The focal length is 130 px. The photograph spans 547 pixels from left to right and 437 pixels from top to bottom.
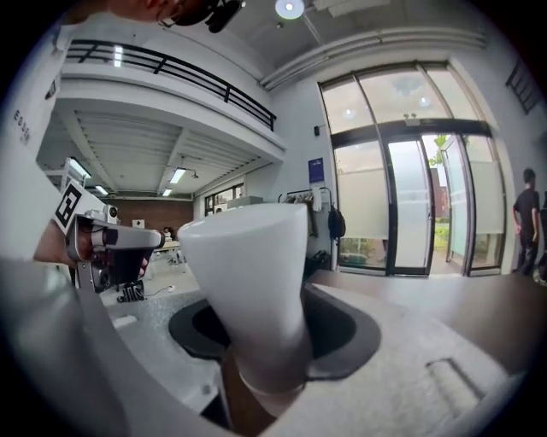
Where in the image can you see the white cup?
(249, 274)

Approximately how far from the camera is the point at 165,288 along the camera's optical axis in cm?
196.0

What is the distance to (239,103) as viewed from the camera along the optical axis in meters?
1.956

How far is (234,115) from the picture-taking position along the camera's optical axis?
5.163ft

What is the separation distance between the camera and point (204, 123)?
1.319 m

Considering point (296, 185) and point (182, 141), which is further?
point (296, 185)

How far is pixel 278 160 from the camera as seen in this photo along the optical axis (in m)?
2.644

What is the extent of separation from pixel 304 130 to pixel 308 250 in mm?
2426

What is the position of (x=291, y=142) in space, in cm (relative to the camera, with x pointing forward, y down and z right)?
(251.5, -169.8, 33.6)

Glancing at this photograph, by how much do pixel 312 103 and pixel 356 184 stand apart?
77.53 inches

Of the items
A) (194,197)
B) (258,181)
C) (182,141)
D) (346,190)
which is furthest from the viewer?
(194,197)

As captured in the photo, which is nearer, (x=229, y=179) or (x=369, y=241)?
(x=369, y=241)

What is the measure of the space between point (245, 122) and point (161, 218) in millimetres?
5717

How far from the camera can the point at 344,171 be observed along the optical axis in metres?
2.213

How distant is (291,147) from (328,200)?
4.559ft

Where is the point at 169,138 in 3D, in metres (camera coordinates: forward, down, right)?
(1.727, -1.502, -1.917)

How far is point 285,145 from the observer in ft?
8.411

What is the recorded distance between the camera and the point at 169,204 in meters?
4.996
